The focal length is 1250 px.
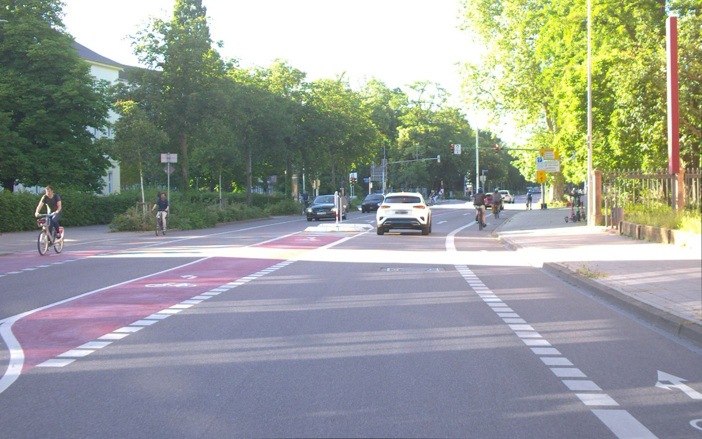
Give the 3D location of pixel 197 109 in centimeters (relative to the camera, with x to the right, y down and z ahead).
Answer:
(-741, -514, 6123)

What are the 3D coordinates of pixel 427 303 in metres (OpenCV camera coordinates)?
(1.10, 1.22, 17.39)

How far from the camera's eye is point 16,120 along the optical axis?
59.9 metres

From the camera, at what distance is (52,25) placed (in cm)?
6688

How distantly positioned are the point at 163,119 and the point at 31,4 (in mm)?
11546

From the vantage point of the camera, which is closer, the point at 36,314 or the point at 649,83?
the point at 36,314

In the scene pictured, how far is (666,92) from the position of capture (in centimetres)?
4346

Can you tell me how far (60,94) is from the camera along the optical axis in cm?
6564

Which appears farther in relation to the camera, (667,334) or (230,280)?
(230,280)

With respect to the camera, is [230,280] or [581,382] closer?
[581,382]

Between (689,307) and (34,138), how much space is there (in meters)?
52.4

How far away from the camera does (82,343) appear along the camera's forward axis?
12563 mm

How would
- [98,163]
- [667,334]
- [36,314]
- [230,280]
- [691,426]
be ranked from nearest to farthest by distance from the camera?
[691,426] < [667,334] < [36,314] < [230,280] < [98,163]

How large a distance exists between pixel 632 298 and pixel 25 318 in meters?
7.99

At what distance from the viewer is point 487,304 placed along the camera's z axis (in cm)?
1724

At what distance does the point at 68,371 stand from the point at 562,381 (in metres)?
4.17

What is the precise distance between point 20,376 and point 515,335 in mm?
5599

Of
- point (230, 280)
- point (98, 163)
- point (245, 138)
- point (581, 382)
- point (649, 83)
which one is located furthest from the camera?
point (245, 138)

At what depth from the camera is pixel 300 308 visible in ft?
54.1

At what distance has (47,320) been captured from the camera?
1471 centimetres

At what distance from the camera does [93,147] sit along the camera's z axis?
6594cm

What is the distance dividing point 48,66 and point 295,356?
57.4 metres

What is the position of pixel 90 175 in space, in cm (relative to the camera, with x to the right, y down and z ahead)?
(-1330, -200, 6450)
